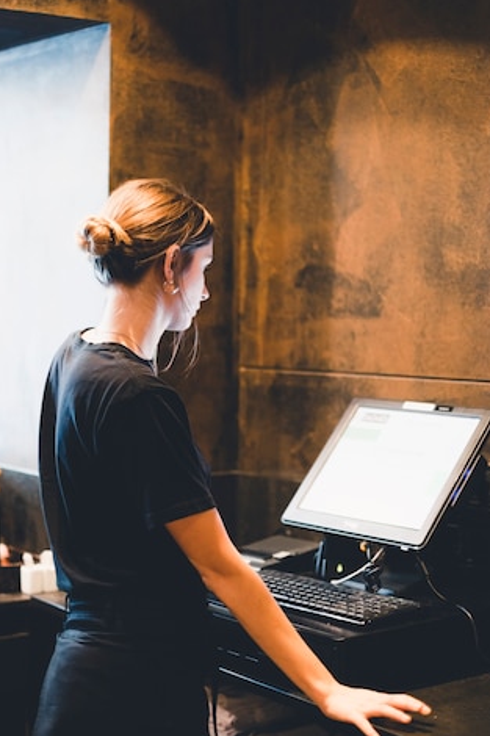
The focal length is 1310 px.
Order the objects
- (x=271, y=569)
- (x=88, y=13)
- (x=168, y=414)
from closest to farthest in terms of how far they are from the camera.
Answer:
(x=168, y=414), (x=271, y=569), (x=88, y=13)

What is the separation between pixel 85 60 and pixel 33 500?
47.6 inches

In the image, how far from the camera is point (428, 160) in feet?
10.1

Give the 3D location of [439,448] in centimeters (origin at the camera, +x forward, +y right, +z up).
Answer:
(269, 40, -17)

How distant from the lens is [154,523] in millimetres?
2042

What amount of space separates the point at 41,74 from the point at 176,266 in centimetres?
159

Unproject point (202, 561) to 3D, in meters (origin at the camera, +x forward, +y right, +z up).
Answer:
(2.07, -0.07, -0.31)

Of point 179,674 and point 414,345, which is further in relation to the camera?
point 414,345

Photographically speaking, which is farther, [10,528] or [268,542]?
[10,528]

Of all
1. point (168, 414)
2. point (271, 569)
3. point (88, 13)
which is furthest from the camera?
point (88, 13)

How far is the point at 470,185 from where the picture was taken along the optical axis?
2.98 m

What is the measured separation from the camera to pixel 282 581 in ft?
8.82

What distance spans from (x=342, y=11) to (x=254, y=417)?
111 cm

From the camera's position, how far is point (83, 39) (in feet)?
11.4

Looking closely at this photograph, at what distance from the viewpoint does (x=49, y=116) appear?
3.62 m

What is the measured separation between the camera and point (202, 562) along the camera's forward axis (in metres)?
2.08

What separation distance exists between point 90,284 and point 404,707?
1.68 meters

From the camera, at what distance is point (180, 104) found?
11.5 feet

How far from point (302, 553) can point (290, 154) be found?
1.15m

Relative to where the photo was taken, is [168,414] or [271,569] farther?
[271,569]

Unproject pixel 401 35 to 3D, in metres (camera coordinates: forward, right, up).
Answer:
(3.15, 0.38, 0.80)

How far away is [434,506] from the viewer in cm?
259

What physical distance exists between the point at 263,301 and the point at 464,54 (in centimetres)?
93
